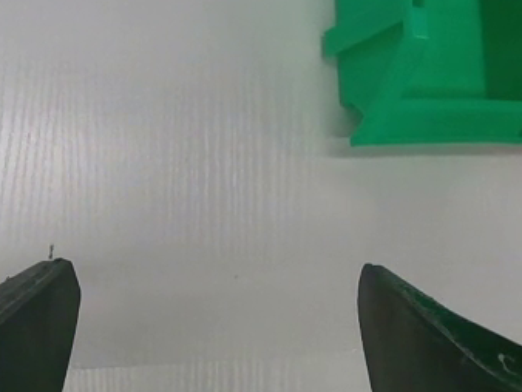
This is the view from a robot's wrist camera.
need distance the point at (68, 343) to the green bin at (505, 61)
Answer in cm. 30.4 cm.
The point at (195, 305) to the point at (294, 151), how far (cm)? 9.5 cm.
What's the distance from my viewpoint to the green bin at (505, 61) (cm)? 35.3 cm.
